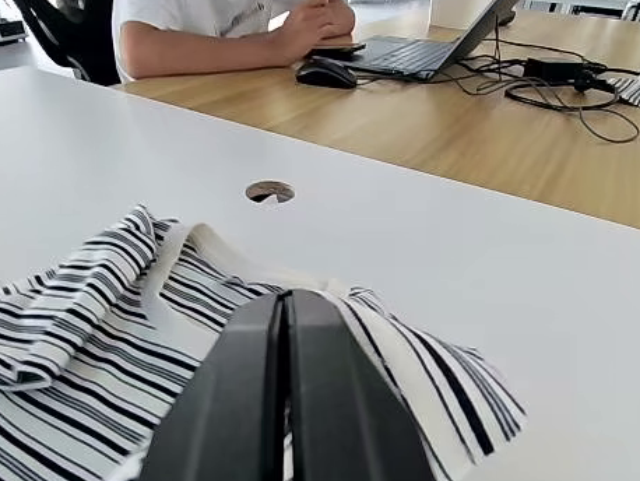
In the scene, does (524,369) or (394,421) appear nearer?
(394,421)

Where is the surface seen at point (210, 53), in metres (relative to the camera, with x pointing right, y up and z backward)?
(-0.179, 0.303, -0.693)

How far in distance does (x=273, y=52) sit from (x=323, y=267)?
1.870 feet

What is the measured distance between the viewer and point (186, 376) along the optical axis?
0.20 metres

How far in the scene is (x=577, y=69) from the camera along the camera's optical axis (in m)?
0.69

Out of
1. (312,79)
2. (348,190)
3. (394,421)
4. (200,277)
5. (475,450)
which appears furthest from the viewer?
(312,79)

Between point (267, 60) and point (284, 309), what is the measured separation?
0.72 m

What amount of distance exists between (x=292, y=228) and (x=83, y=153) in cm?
26.4

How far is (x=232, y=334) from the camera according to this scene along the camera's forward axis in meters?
0.08

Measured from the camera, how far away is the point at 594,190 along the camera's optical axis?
1.372 feet

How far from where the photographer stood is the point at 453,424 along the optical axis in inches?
6.95

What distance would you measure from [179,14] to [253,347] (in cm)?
81.4

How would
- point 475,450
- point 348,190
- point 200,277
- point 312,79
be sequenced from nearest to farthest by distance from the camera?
point 475,450
point 200,277
point 348,190
point 312,79

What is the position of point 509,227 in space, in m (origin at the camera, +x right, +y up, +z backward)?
(0.146, 0.010, -0.334)

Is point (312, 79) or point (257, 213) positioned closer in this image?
point (257, 213)

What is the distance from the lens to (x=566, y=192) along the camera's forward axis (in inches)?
16.40

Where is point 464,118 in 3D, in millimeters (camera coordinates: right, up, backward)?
(189, 159, -568)

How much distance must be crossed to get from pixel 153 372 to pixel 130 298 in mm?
54

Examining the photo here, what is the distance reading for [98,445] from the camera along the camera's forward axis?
0.17 metres

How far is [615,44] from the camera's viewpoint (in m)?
1.00

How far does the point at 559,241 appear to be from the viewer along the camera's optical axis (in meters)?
0.32

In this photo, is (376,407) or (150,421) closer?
(376,407)

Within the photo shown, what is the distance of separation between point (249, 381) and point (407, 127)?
509mm
